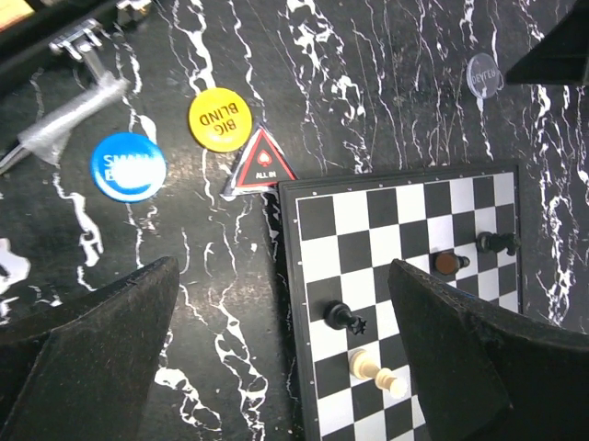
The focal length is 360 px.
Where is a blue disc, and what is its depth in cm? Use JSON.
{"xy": [127, 164], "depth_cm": 25.7}
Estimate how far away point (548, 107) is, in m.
0.477
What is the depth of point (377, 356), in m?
0.342
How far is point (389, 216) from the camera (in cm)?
34.1
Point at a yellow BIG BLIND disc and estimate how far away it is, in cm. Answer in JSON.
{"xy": [219, 115], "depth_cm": 28.3}
